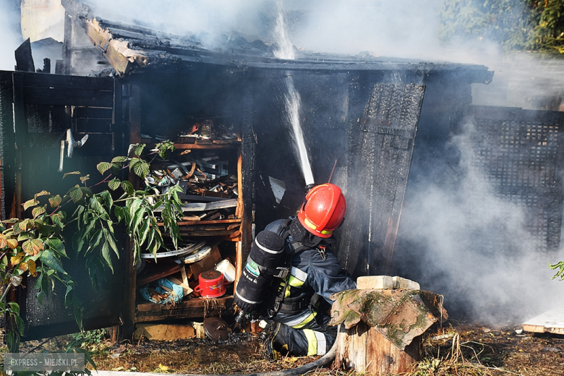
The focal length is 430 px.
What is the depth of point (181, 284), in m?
5.695
